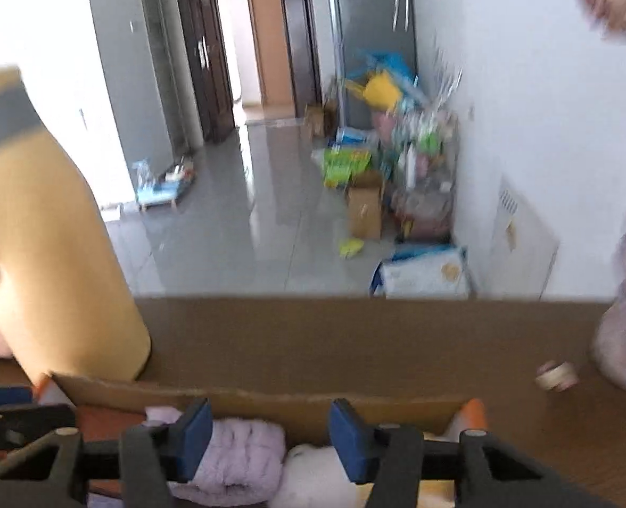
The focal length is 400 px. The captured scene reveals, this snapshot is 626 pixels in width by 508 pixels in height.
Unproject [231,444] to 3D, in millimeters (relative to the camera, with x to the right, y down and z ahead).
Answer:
(-51, 121, 228)

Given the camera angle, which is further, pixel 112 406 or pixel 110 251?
pixel 110 251

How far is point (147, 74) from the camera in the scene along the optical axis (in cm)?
270.9

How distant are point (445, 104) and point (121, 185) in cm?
211.5

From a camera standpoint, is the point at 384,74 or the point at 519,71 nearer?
the point at 519,71

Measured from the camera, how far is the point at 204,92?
11.947 feet

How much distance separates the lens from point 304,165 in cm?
310.7

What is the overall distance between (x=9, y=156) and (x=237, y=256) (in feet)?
6.04

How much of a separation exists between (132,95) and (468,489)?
3028 millimetres

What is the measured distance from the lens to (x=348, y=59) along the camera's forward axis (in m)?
2.49

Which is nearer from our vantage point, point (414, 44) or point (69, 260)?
point (69, 260)

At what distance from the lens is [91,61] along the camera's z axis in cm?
202.4

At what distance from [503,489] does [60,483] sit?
0.08 meters

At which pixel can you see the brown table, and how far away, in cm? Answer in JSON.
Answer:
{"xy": [351, 340], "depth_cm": 38.2}

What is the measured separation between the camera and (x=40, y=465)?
2.45 inches

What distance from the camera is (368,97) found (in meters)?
2.33

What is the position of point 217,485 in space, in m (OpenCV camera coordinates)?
(-0.056, 0.140, 0.206)

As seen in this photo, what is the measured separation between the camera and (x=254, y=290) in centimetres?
179.5
